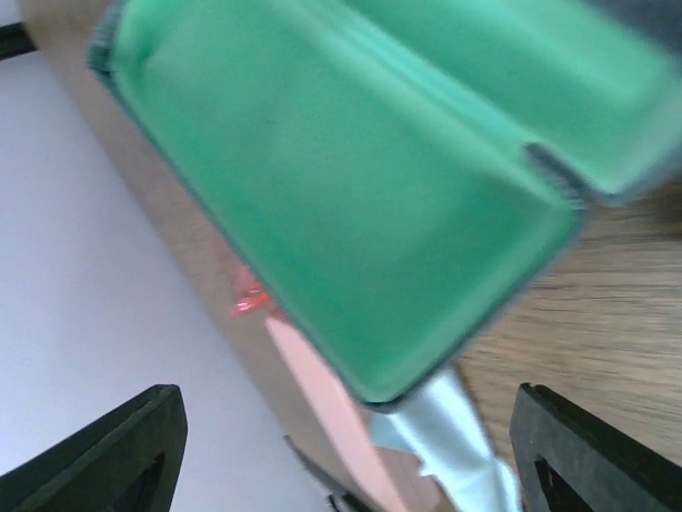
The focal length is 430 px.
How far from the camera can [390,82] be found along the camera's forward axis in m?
0.114

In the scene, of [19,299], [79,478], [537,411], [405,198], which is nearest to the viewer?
[79,478]

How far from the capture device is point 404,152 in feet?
0.366

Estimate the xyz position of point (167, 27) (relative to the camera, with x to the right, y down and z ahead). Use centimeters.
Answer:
(-6.1, -8.1, 15.1)

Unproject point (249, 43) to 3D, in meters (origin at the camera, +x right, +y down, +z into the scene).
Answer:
(-0.029, -0.068, 0.137)

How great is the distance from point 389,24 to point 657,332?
3.99 inches

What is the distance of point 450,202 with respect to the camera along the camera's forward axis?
105 mm

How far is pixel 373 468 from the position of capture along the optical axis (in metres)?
0.265

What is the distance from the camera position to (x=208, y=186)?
13.3 centimetres

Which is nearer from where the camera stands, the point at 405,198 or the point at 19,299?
the point at 405,198

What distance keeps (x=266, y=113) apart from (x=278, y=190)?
0.025m

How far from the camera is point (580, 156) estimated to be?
87 millimetres

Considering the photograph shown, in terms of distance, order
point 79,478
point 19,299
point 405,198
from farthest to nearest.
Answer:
point 19,299 → point 405,198 → point 79,478

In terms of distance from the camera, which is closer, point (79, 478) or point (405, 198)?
point (79, 478)

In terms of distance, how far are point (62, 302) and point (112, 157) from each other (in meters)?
0.218

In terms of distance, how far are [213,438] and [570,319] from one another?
690 millimetres

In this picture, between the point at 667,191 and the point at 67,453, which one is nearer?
the point at 67,453

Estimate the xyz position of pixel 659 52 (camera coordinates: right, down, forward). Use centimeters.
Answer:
(5.6, -3.5, 7.4)

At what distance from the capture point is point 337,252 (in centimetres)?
11.6

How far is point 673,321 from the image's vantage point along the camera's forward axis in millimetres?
100

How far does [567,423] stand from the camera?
75 millimetres

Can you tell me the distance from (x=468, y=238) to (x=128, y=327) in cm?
65.8

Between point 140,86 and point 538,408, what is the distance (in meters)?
0.157
